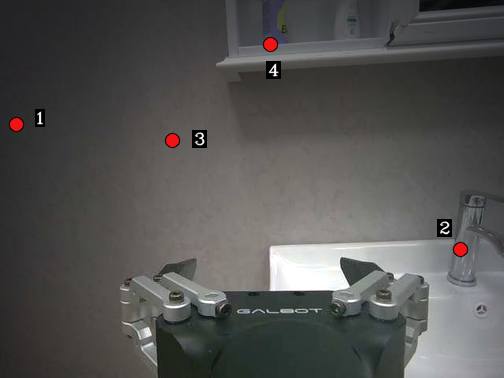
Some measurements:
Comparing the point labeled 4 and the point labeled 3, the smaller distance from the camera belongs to the point labeled 4.
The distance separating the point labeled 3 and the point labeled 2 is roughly 0.64 meters.
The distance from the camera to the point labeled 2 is 0.61 meters.
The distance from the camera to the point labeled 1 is 0.70 meters.
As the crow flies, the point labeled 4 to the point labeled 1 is 0.60 meters.
